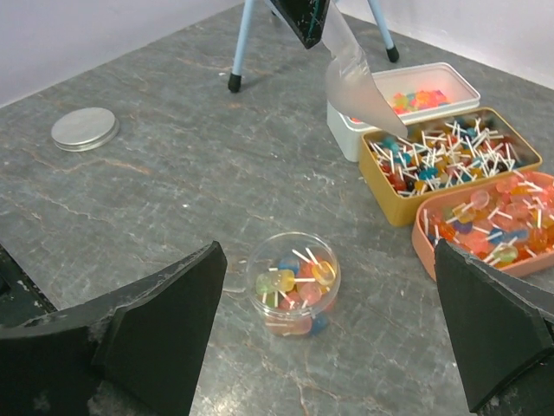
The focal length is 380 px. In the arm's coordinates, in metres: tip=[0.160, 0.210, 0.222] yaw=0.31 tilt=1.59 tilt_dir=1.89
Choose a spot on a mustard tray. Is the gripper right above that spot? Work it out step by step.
Mustard tray: at (382, 202)
Spot straight below the gripper: (328, 395)
Offset right in the image: about 0.061 m
Offset up in the image: about 0.205 m
Image right, in the arm's axes = (cos(yaw), sin(yaw)) = (cos(0.31), sin(0.31)) = (0.952, 0.305)
Image up, in the arm's axes = (-sin(yaw), cos(yaw)) = (-0.305, 0.952)
Move = offset right * image right + offset up * image up = 0.061 * (0.952, 0.305) + 0.205 * (-0.305, 0.952) = (-0.004, 0.214) m
Goal = tip + move = (0.160, 0.210) + (-0.004, 0.214) = (0.156, 0.424) m
Length of the move = sqrt((-0.004)^2 + 0.214^2) = 0.214 m
Lined up (within 0.02 m)? 0.214 >= 0.02, so no
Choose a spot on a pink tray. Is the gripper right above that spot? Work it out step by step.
Pink tray: at (520, 227)
Spot straight below the gripper: (328, 395)
Offset right in the image: about 0.206 m
Offset up in the image: about 0.163 m
Image right, in the arm's axes = (cos(yaw), sin(yaw)) = (cos(0.31), sin(0.31)) = (0.952, 0.305)
Image up, in the arm's axes = (-sin(yaw), cos(yaw)) = (-0.305, 0.952)
Move = offset right * image right + offset up * image up = 0.206 * (0.952, 0.305) + 0.163 * (-0.305, 0.952) = (0.146, 0.218) m
Goal = tip + move = (0.160, 0.210) + (0.146, 0.218) = (0.306, 0.428) m
Length of the move = sqrt(0.146^2 + 0.218^2) = 0.262 m
Lined up (within 0.02 m)? 0.262 >= 0.02, so no
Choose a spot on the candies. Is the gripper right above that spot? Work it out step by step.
Candies: at (445, 153)
Spot straight below the gripper: (328, 395)
Offset right in the image: about 0.143 m
Offset up in the image: about 0.273 m
Image right, in the arm's axes = (cos(yaw), sin(yaw)) = (cos(0.31), sin(0.31)) = (0.952, 0.305)
Image up, in the arm's axes = (-sin(yaw), cos(yaw)) = (-0.305, 0.952)
Move = offset right * image right + offset up * image up = 0.143 * (0.952, 0.305) + 0.273 * (-0.305, 0.952) = (0.053, 0.304) m
Goal = tip + move = (0.160, 0.210) + (0.053, 0.304) = (0.213, 0.514) m
Length of the move = sqrt(0.053^2 + 0.304^2) = 0.309 m
Lined up (within 0.02 m)? 0.309 >= 0.02, so no
